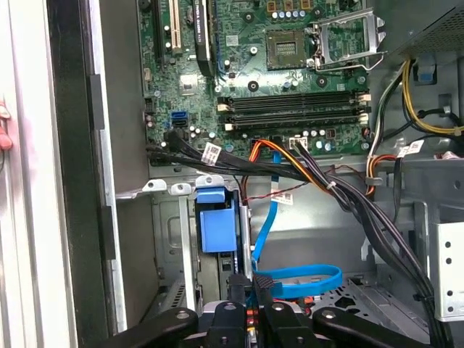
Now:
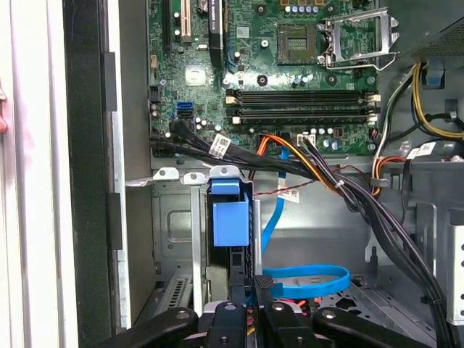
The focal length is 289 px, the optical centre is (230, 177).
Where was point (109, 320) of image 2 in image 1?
[105, 326]
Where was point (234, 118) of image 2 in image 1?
[226, 125]
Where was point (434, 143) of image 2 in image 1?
[423, 141]
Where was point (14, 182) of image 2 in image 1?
[21, 194]
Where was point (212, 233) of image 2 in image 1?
[200, 240]
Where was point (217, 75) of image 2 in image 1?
[209, 83]
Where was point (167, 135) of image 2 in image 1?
[163, 144]
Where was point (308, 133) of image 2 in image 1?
[300, 135]
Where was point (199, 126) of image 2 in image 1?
[193, 134]
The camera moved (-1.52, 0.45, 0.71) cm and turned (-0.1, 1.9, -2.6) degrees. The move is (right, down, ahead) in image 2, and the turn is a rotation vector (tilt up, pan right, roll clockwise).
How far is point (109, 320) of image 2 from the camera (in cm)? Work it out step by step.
In image 1: (105, 326)
Lens distortion: small
Without the rotation = (105, 326) rotated by (0.1, -1.9, 2.6) degrees = (87, 322)
Shift in x = 87 − 109 = -22 px
Pixels from centre = 87 − 230 = -143 px
Depth = (focal length × move right − pixels from centre × move ahead) ÷ shift = (289 × (-1.52) − (-143) × 0.71) ÷ (-22) = (-439.28 − (-101.53)) ÷ (-22) = -337.75 ÷ (-22) = 15.4 cm
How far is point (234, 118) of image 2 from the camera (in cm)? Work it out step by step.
In image 1: (226, 125)
Lens distortion: small
Without the rotation = (226, 125) rotated by (0.1, -1.9, 2.6) degrees = (219, 124)
Shift in x = 219 − 234 = -15 px
Pixels from centre = 219 − 230 = -11 px
Depth = (focal length × move right − pixels from centre × move ahead) ÷ shift = (289 × (-1.52) − (-11) × 0.71) ÷ (-15) = (-439.28 − (-7.81)) ÷ (-15) = -431.47 ÷ (-15) = 28.8 cm
